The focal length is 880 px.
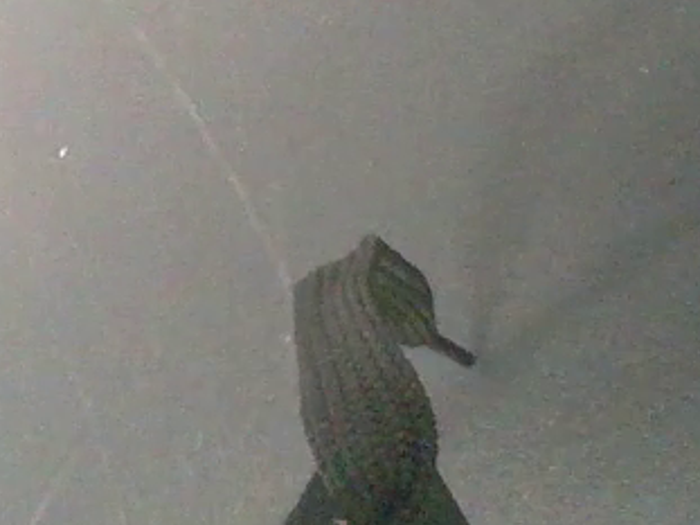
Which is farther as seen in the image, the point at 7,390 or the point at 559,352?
the point at 7,390

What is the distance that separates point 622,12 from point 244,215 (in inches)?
3.75

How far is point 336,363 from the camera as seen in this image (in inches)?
3.44

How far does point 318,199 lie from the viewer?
19.4cm

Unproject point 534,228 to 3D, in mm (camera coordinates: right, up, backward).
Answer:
(34, 6, -163)

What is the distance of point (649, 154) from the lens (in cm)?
15.2

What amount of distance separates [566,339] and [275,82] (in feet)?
0.303

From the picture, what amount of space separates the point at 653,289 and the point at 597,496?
3.6 cm

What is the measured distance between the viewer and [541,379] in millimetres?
159

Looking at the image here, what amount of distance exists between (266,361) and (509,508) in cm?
6.3

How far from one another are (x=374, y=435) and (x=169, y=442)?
0.139 metres

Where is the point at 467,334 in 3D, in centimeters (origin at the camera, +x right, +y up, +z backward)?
(2.2, -1.3, -16.9)

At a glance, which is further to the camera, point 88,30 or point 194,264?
point 88,30

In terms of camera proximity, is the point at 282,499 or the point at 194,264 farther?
the point at 194,264

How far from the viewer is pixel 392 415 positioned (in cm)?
8.3

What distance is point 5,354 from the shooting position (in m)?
0.254

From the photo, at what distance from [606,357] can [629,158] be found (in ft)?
0.114

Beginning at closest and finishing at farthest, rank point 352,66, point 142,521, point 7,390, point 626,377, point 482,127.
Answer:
point 626,377
point 482,127
point 352,66
point 142,521
point 7,390

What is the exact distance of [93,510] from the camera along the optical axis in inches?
8.82

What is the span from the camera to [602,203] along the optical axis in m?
0.156

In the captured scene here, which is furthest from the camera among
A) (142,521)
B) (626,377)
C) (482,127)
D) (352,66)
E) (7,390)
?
(7,390)

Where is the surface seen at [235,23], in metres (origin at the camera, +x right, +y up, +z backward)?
(-0.029, 0.059, -0.216)

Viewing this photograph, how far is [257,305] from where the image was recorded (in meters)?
0.200
